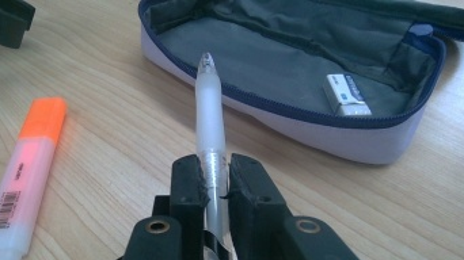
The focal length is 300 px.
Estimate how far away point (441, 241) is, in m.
0.151
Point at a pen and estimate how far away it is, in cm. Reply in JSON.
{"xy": [210, 138], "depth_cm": 9.6}
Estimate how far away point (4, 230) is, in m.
0.153
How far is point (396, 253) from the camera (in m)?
0.149
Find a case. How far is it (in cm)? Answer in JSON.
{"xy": [280, 44], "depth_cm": 25.9}
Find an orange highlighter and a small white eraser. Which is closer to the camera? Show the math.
Orange highlighter: at (3, 245), depth ≈ 14.8 cm
Small white eraser: at (349, 104), depth ≈ 19.2 cm
Comparison: 14.8 < 19.2
Closer: orange highlighter
